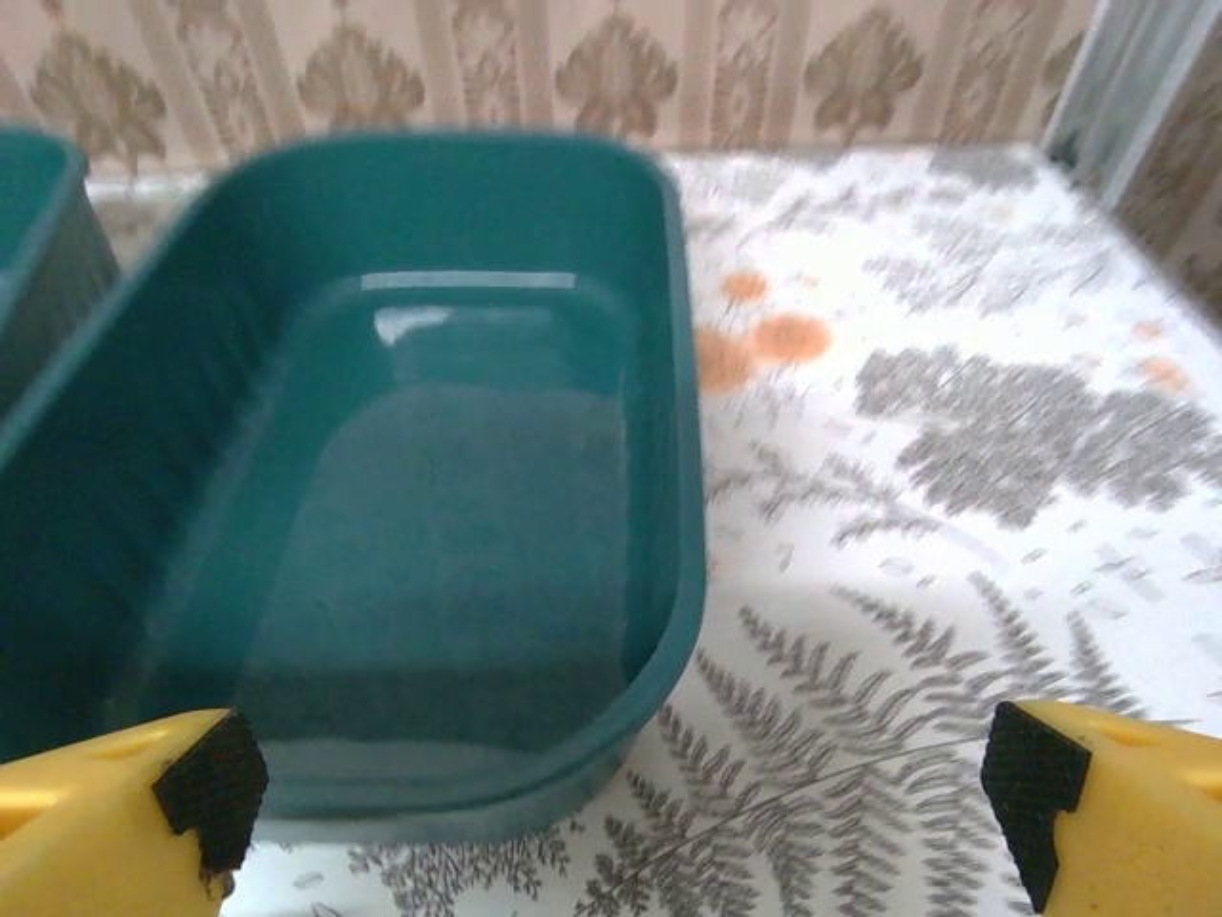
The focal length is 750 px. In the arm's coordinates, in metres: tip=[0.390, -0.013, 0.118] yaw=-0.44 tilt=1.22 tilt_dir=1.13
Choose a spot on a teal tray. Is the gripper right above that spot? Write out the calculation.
Teal tray: pixel (673, 478)
Where the gripper would land: below the picture
Offset right in the picture ≈ 0.012 m
Offset up in the picture ≈ 0.078 m
Picture right, in the arm's axes = (cos(yaw), sin(yaw)) = (cos(-0.44), sin(-0.44)) = (0.905, -0.426)
Picture up, in the arm's axes = (-sin(yaw), cos(yaw)) = (0.426, 0.905)
Move = offset right × picture right + offset up × picture up = 0.012 × (0.905, -0.426) + 0.078 × (0.426, 0.905) = (0.044, 0.065) m
New position = tip + move = (0.390, -0.013) + (0.044, 0.065) = (0.434, 0.052) m
Distance to move = √(0.044² + 0.065²) = 0.078 m
Lined up (within 0.02 m)? 0.078 ≥ 0.02, so no
